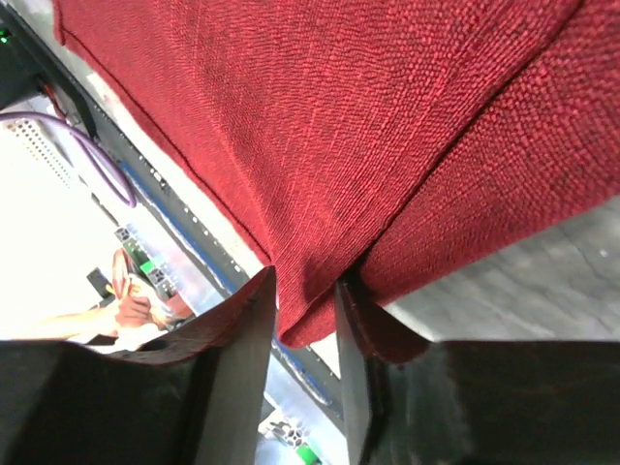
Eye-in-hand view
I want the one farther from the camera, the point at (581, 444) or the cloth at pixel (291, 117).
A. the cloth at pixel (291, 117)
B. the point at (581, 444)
A
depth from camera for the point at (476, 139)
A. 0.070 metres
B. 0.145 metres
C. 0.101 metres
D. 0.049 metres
A
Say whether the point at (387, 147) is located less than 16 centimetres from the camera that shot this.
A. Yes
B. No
A
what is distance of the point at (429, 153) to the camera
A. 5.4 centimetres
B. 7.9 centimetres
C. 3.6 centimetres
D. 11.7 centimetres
B
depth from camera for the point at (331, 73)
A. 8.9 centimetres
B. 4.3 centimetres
A
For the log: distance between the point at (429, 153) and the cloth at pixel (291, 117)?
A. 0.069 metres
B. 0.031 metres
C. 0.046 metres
C
